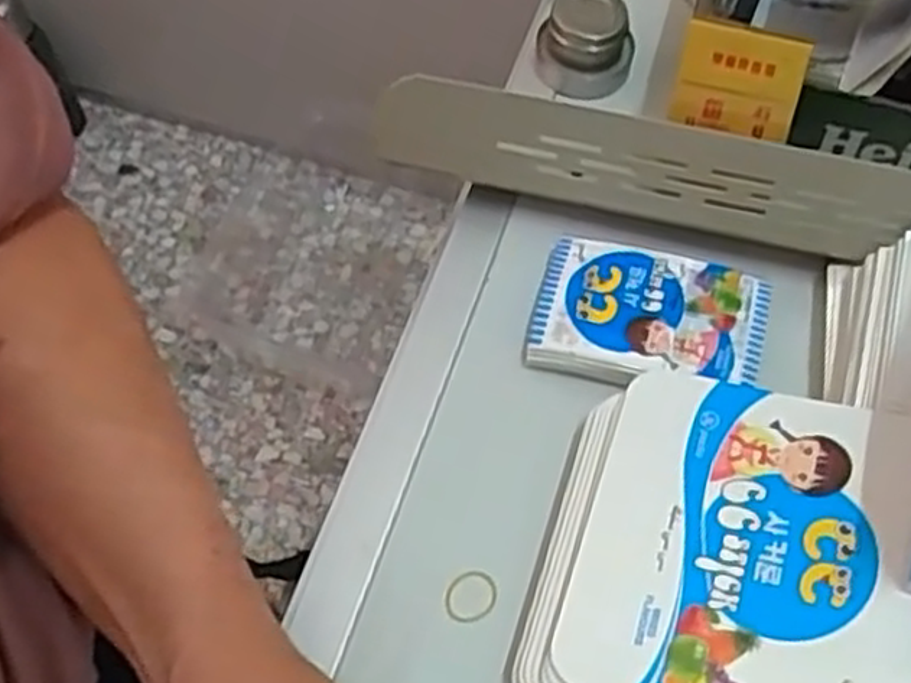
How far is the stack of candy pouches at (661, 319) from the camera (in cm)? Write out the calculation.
Endpoints: (535, 299), (764, 343)
Actual size ≈ 10.6 cm
Size in the image = sqrt((764 - 535)^2 + (343 - 299)^2) = 233 px
Focal length ≈ 1010 px
Depth = focal length * actual size / size in the image = 1010 * 10.6 / 233 = 45.9 cm
